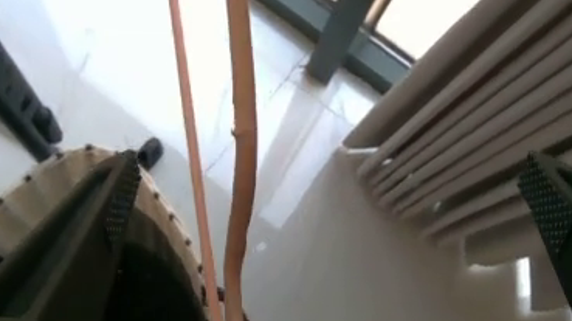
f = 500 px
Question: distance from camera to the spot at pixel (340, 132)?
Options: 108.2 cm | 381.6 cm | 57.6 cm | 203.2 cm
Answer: 108.2 cm

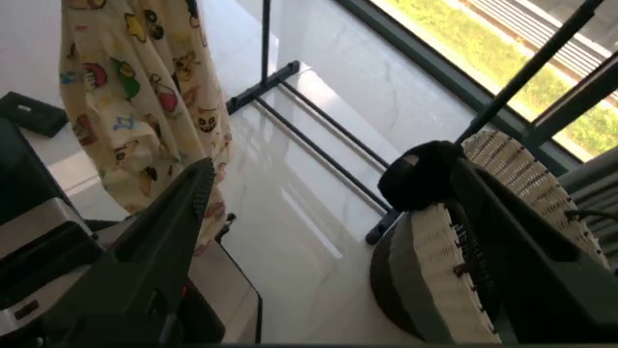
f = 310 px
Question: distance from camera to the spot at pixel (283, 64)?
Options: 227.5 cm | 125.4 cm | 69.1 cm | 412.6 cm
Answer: 125.4 cm

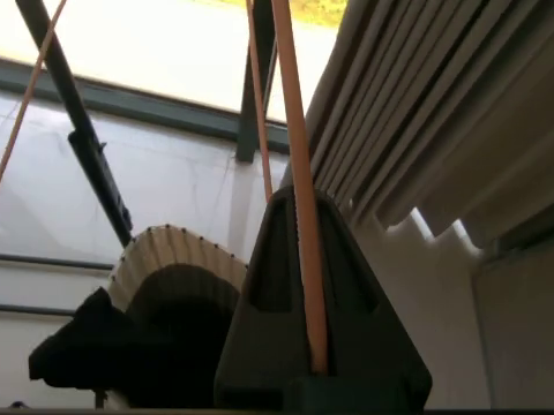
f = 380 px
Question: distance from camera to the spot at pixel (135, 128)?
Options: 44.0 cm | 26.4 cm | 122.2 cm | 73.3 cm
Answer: 122.2 cm

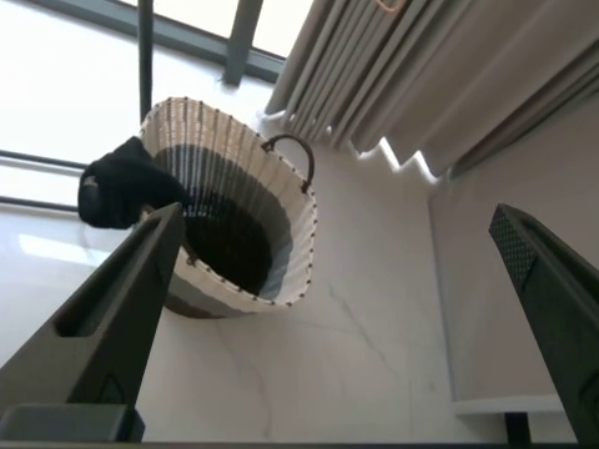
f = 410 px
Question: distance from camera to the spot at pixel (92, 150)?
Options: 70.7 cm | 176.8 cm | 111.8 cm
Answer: 111.8 cm

